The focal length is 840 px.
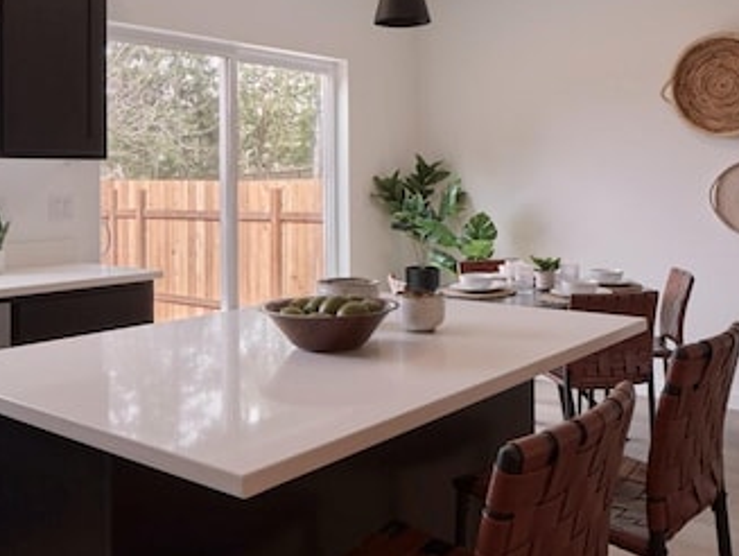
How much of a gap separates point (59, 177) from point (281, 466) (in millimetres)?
3058

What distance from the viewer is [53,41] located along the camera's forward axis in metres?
3.33

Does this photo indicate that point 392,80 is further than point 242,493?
Yes

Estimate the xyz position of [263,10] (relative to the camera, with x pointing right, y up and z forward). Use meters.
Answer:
(-0.59, 1.51, 4.68)

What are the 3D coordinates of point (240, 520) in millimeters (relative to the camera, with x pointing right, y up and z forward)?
(-225, -426, 1485)

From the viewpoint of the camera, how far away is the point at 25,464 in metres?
1.47

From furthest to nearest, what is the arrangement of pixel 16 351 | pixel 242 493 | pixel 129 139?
pixel 129 139 > pixel 16 351 > pixel 242 493

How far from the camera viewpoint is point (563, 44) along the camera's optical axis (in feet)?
16.9

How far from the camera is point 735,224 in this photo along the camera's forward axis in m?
4.56

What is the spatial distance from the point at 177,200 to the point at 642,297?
2.45 meters

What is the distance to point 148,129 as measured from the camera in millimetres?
4229

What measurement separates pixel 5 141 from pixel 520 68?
3.30 metres

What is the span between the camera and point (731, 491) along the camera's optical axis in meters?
3.48

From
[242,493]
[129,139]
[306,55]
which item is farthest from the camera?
[306,55]

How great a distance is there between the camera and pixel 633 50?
487 cm

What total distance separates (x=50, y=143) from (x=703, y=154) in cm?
342

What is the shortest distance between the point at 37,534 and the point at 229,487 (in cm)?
57

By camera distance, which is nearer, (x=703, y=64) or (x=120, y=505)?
(x=120, y=505)

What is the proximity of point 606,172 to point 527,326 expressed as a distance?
319 centimetres

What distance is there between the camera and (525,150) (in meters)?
5.38

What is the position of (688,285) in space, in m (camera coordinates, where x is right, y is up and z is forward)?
(1.43, -0.03, 3.73)

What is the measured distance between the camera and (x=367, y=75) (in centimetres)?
547

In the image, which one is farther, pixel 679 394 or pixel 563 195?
pixel 563 195
